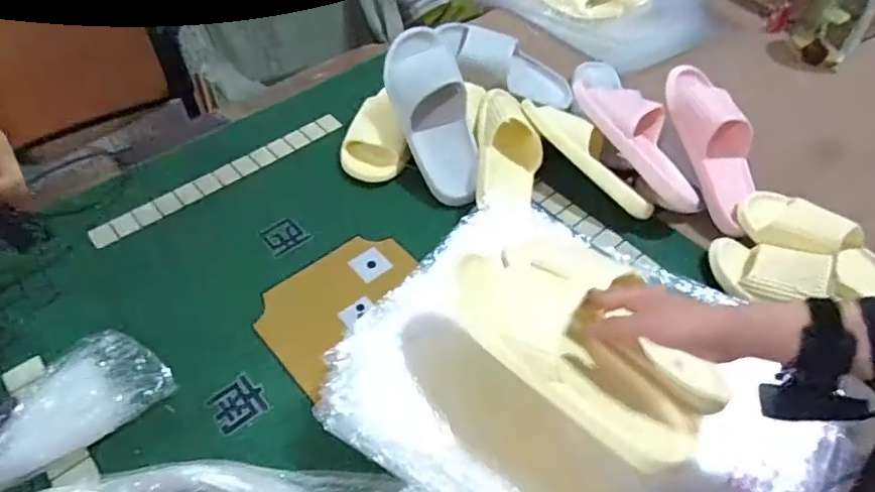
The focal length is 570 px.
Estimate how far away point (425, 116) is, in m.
0.78
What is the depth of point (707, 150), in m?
0.79
